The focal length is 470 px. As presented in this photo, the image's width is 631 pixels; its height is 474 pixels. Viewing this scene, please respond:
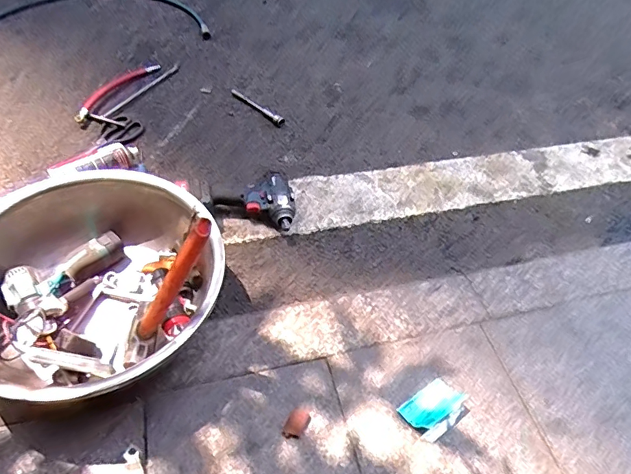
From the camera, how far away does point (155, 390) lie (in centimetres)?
73.9

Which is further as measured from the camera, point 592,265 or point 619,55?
point 619,55

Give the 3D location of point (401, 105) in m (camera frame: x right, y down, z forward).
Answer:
(0.235, -0.359, 1.274)

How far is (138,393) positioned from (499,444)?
570 millimetres

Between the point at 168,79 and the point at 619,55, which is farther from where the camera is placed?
the point at 619,55

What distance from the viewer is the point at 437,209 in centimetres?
103.5

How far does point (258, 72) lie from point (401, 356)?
36.20 inches

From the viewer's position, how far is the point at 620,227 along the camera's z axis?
1.040 meters

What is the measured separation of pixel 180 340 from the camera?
2.157 ft

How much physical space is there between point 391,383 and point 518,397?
8.38 inches

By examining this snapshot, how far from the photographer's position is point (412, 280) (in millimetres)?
921

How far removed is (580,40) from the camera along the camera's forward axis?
152.8 centimetres

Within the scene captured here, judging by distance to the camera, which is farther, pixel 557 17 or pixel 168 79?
pixel 557 17

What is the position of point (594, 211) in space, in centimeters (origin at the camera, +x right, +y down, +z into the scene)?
(63.6, -5.9, 106.3)

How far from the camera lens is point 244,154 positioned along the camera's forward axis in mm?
1101

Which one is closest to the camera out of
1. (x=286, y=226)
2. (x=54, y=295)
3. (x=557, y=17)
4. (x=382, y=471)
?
(x=382, y=471)

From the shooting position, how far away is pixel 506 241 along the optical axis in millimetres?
992

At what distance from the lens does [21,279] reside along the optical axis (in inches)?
30.23

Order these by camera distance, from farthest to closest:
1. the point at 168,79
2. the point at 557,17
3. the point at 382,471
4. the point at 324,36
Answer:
the point at 557,17
the point at 324,36
the point at 168,79
the point at 382,471

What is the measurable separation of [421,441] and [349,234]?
41.9cm

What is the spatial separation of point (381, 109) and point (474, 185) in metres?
0.335

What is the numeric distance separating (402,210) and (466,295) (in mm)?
234

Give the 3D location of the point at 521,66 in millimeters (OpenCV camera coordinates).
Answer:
(629, -518, 1422)
